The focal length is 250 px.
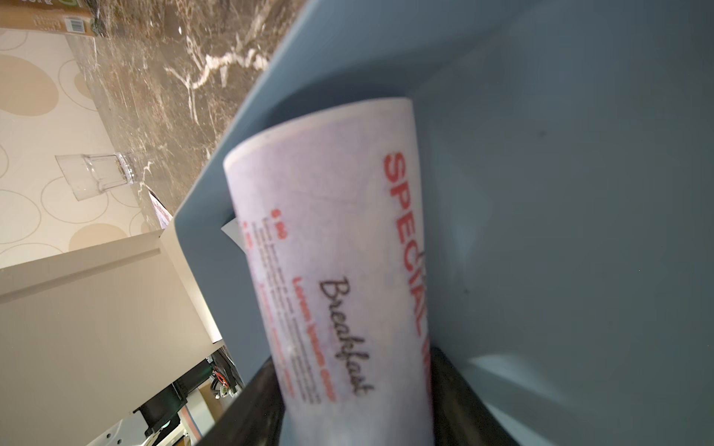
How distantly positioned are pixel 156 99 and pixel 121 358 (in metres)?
0.248

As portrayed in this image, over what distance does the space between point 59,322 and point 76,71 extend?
0.622m

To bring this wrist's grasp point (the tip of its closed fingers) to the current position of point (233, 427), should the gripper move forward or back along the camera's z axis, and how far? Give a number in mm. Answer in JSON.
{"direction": "back", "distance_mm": 34}

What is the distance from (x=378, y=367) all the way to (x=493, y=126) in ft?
0.207

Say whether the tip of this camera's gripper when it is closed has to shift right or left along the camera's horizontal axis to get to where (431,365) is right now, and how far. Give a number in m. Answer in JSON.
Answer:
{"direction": "right", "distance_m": 0.026}

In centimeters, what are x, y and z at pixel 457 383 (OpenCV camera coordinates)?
(3.1, 4.5, 7.5)

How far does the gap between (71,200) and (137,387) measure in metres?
0.577

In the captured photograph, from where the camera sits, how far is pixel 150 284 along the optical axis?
301 mm

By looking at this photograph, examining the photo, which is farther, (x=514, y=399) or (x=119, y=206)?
(x=119, y=206)

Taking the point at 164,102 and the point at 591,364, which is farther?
the point at 164,102

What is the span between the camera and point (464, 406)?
0.220ft

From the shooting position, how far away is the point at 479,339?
0.274 feet

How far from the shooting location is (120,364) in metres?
0.256

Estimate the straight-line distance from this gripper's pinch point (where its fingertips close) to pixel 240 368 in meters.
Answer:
0.133

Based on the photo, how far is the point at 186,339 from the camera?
306 millimetres

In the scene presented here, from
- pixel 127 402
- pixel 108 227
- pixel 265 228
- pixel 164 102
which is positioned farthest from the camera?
pixel 108 227

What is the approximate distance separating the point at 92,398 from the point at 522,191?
14.67 inches

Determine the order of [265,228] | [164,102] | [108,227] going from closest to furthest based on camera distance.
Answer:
1. [265,228]
2. [164,102]
3. [108,227]

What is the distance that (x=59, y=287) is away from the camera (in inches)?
9.70

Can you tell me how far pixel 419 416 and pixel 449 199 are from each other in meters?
0.059

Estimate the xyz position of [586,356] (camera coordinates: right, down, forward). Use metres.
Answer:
(0.060, 0.033, 0.064)

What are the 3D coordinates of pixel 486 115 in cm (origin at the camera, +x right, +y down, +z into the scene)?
(3.2, -2.4, 6.1)

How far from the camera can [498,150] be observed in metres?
0.062

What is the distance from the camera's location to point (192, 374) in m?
0.514

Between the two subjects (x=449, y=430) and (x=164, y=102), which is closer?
(x=449, y=430)

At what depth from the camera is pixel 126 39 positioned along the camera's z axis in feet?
0.782

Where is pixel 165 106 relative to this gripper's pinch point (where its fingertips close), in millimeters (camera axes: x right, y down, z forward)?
(-173, -148, 131)
